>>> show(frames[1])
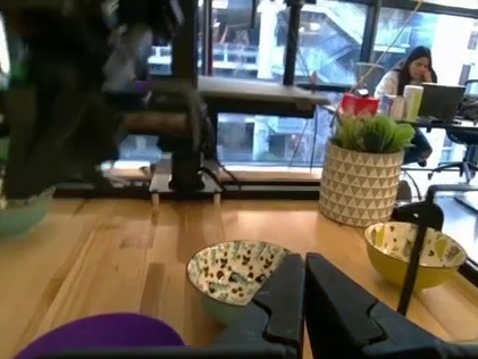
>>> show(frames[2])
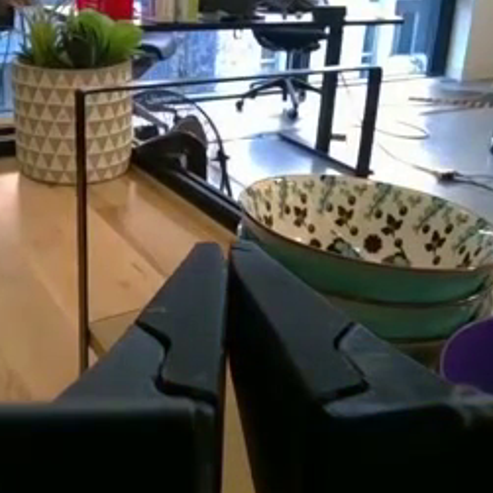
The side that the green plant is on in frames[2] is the left.
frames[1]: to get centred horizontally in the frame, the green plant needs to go left.
